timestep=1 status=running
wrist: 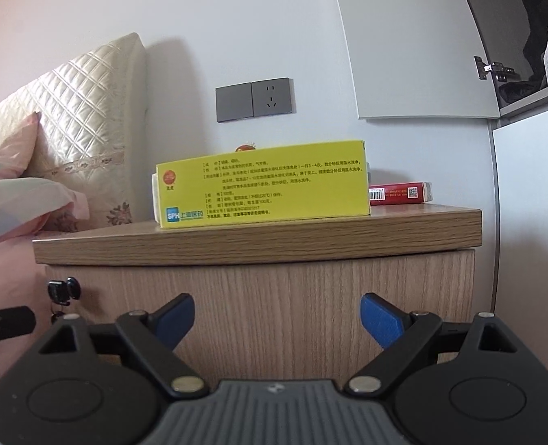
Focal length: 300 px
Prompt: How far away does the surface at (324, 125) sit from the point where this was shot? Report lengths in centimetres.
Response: 63.4

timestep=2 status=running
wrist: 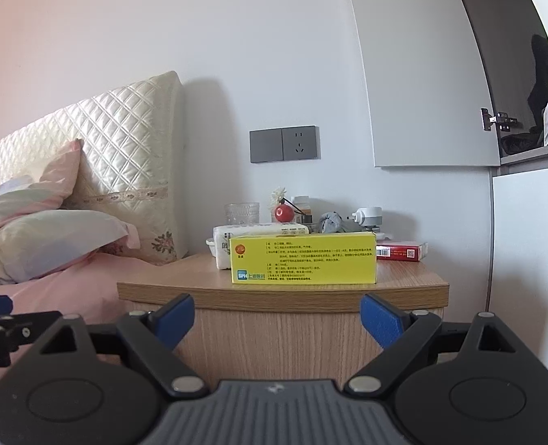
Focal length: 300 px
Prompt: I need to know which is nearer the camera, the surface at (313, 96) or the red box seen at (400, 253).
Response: red box seen at (400, 253)

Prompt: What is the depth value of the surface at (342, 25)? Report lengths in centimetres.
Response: 70.8

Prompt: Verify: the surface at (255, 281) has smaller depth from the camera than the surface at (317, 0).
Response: yes

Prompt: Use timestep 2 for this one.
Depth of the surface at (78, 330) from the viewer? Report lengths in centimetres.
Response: 7.1

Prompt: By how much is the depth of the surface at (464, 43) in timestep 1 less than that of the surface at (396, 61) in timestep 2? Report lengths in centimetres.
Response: 14.1

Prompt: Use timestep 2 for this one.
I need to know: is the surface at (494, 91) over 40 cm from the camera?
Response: yes

